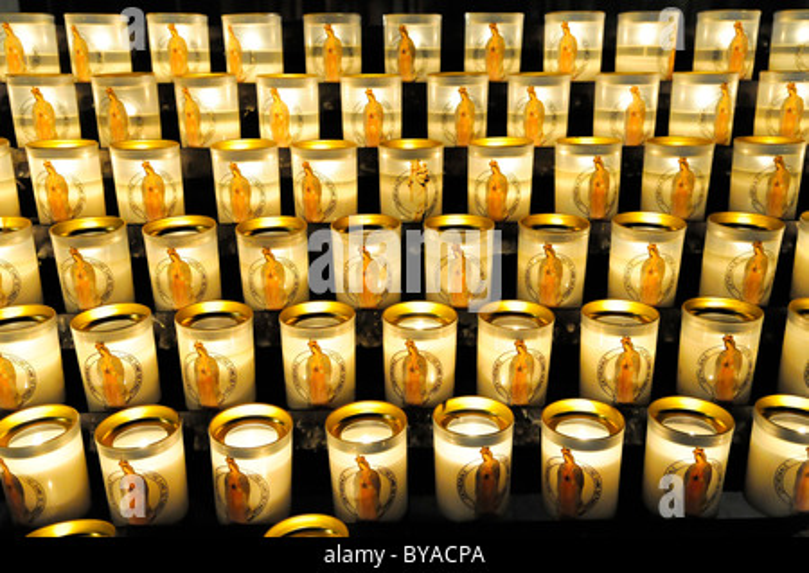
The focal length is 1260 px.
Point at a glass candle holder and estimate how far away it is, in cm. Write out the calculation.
Location: (473, 457)
Edges: (471, 520), (473, 396)
Span in the image = sqrt((473 - 471)^2 + (520 - 396)^2) = 124 px
True span: about 8.2 cm
Depth = focal length * true span / span in the image = 1260 * 8.2 / 124 = 83.3 cm
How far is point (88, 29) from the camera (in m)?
1.071
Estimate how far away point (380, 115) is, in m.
1.015
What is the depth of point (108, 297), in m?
0.934
